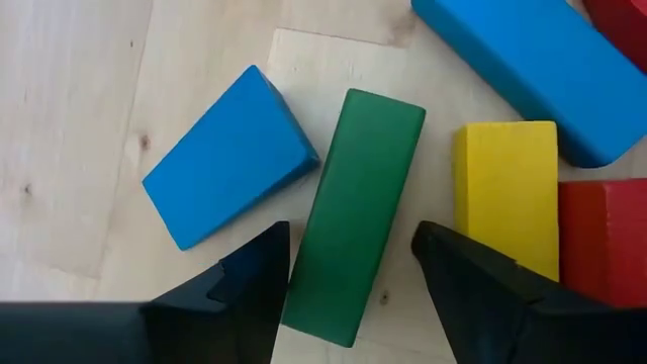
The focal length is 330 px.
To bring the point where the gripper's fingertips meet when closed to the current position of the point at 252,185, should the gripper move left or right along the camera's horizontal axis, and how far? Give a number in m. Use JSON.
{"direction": "left", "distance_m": 0.031}

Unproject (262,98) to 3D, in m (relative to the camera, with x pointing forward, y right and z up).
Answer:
(0.089, -0.017, 0.024)

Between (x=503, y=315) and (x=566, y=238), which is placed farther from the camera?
(x=566, y=238)

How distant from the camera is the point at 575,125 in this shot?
85 millimetres

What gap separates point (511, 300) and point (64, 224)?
0.137 metres

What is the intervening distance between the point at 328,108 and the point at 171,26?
0.059 metres

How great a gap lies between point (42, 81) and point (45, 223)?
0.050 m

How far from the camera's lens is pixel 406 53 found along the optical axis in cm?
10.1

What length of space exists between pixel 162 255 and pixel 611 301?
0.126 m

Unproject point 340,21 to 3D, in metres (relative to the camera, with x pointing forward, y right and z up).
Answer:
(0.103, 0.004, 0.052)

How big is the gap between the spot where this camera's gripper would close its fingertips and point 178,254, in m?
0.060

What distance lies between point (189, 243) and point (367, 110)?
67mm

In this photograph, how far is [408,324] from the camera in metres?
0.104

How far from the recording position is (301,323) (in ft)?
0.304

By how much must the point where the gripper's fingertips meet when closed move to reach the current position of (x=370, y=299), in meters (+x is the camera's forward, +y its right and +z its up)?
(-0.005, 0.004, -0.018)

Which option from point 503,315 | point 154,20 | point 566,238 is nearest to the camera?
point 503,315

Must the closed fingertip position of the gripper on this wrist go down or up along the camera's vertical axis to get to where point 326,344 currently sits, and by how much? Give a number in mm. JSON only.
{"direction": "down", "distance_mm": 33}

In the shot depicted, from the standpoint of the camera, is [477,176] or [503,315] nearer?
[503,315]

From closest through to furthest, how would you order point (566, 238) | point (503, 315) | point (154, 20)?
point (503, 315)
point (566, 238)
point (154, 20)

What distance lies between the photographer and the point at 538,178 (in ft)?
0.276

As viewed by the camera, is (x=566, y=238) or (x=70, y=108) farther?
(x=70, y=108)

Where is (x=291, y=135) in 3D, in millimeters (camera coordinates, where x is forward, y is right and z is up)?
(88, -9, 13)

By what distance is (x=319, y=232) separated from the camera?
91mm

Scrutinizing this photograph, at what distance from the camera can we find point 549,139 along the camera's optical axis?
84mm

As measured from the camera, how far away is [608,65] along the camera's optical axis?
0.083 meters

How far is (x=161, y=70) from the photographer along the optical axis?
10.8 centimetres

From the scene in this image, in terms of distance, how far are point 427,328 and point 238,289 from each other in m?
0.067
